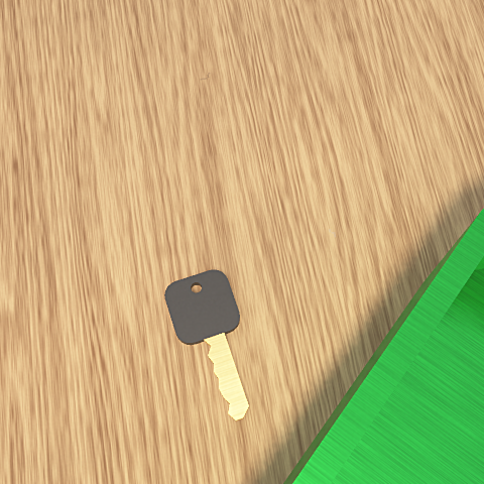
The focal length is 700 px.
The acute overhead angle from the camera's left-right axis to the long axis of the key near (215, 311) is 71°.
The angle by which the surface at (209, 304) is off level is 0°.
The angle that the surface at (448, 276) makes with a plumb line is 90°.
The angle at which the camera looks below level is 70°.
